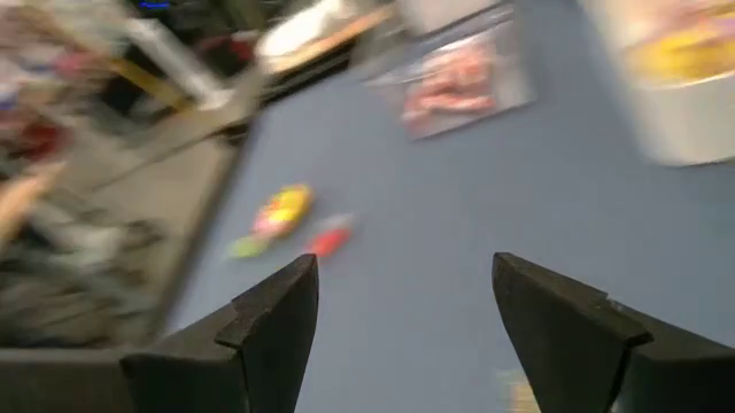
Comparing how far the spot at pixel [100, 347] and the spot at pixel [662, 279] are from the camera, the farther is the spot at pixel [100, 347].
The range from the camera to the spot at pixel [44, 56] is 294.4 centimetres.
The camera is separated from the spot at pixel [713, 293] by 21.0 centimetres.
